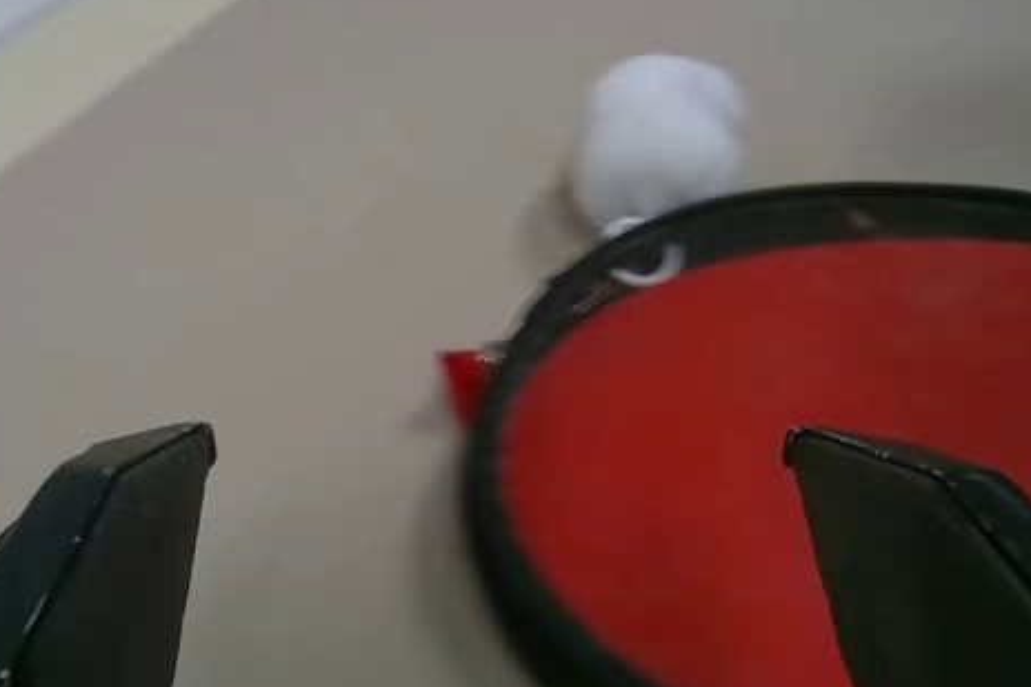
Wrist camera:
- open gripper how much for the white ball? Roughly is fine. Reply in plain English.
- Around 5 cm across.
